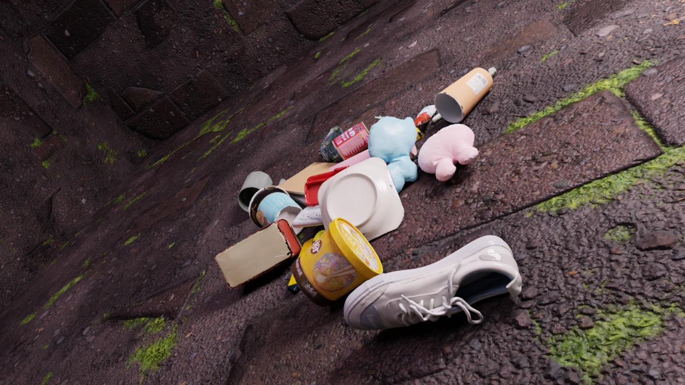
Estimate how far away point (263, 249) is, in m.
0.986
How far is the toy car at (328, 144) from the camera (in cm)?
135.5
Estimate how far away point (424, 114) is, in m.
1.150
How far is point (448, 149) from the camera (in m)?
0.914
